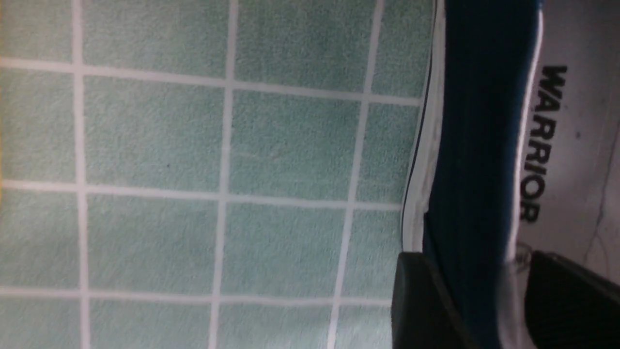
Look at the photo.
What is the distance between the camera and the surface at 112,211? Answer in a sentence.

The camera is 156 mm from the surface at 112,211.

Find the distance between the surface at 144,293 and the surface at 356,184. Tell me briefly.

Around 90 mm.

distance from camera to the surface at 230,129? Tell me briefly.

Depth: 152 mm.

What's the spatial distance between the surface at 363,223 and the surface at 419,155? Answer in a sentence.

I'd say 33 mm.

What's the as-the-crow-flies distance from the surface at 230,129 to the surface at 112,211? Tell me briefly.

Looks like 52 mm.

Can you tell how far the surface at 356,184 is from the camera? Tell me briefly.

163 mm or so.

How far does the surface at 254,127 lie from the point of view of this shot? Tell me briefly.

Estimated at 153 mm.

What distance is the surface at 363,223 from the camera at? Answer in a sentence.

That's 168 mm.

